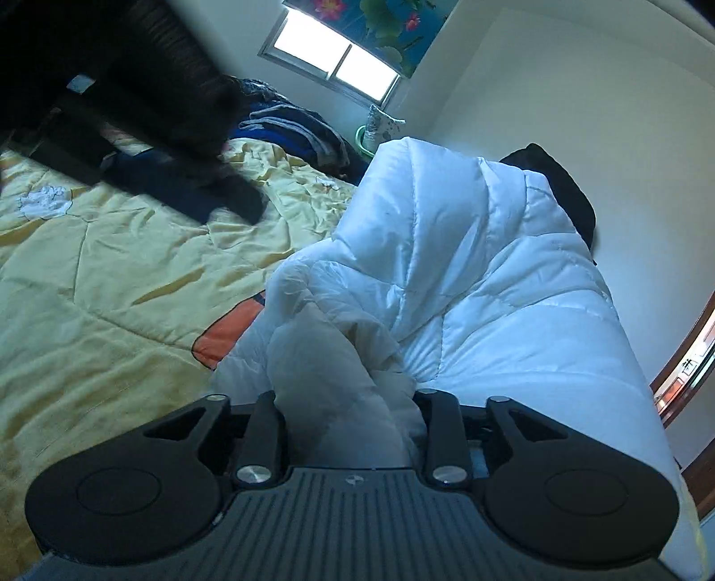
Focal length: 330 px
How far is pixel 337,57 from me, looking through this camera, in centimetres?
Roughly 188.9 centimetres from the viewpoint.

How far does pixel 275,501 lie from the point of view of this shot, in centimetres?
I'd say 4.9 centimetres.

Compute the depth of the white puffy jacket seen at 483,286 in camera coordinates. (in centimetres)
17.3 centimetres.

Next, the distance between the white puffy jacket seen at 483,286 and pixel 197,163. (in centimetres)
roughly 15.1 centimetres

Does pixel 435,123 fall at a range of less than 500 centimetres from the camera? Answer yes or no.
Yes.

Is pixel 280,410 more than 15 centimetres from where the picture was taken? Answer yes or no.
No.

